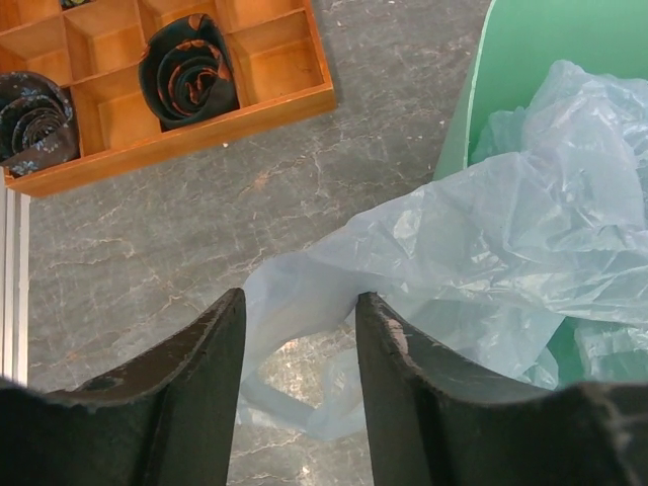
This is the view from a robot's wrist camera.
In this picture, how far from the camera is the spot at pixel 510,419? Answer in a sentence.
It's roughly 1.7 inches from the lens.

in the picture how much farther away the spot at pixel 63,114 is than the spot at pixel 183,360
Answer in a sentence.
That's about 13.4 inches.

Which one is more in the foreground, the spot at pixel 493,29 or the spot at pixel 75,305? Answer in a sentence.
I'd say the spot at pixel 493,29.

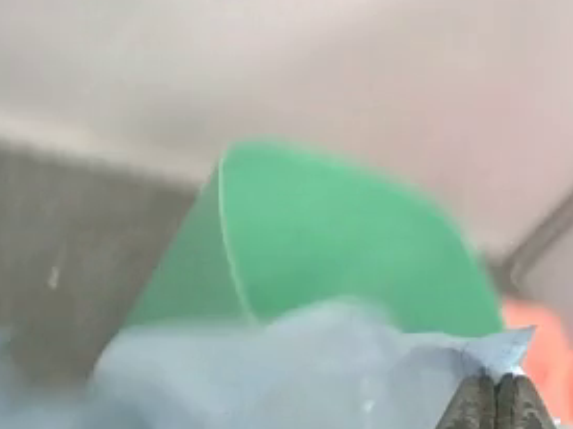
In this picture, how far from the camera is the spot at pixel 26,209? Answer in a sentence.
It's roughly 31.1 inches from the lens.

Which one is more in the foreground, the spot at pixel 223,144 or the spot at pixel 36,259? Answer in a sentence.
I'd say the spot at pixel 36,259.

